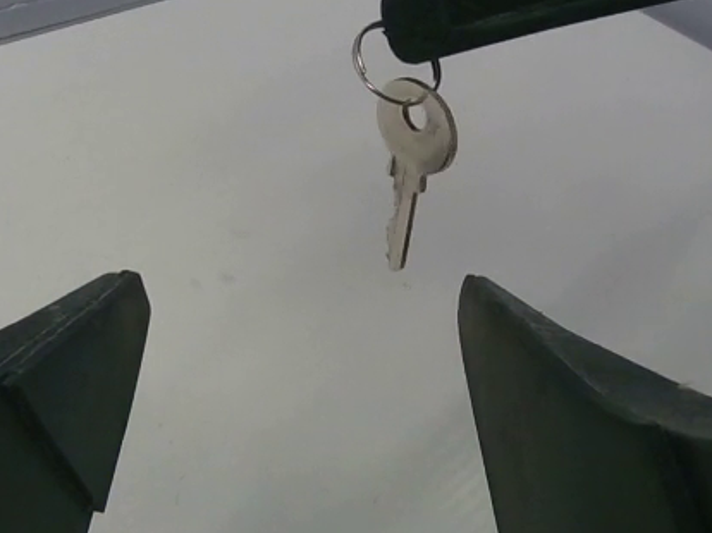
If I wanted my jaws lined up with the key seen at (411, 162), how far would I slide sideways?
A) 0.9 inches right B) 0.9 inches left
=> A)
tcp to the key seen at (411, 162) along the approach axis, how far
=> 0.3 inches
